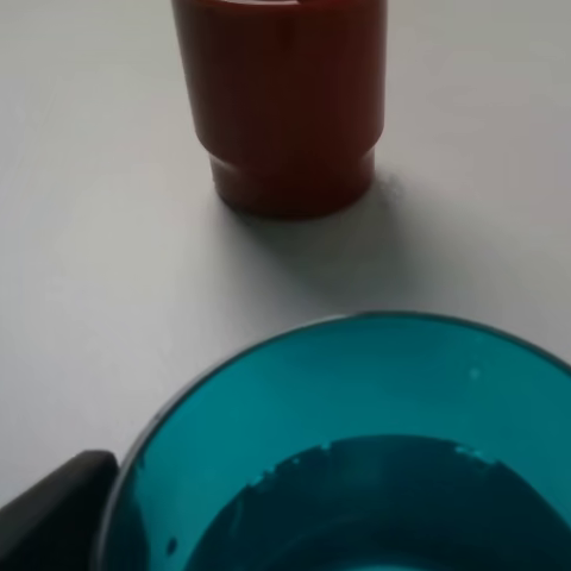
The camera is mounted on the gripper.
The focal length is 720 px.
Operator: quick check: the red cup left or right of the tool tip
Tell me briefly.
Robot: Confirmed: left.
Operator: how far in front of the tool tip is the red cup, along the approach
Tell me briefly.
Robot: Around 0.149 meters forward.
Operator: For the hand to aim right at the red cup, up or down according to its camera? Answer in a sentence.
Robot: That's a move up.
